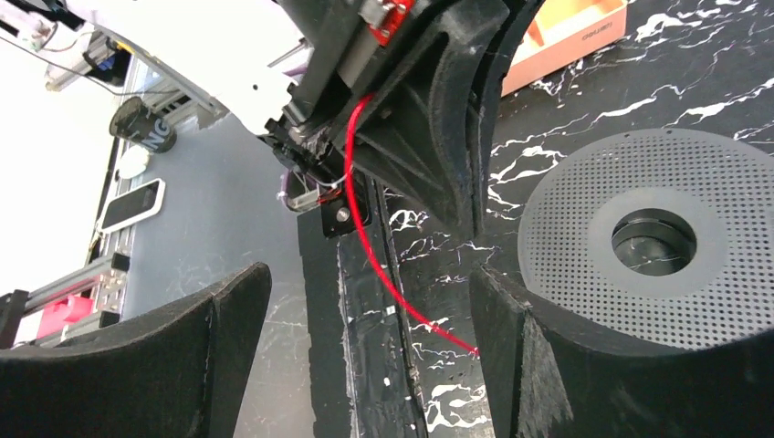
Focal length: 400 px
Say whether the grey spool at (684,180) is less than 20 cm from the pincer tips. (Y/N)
N
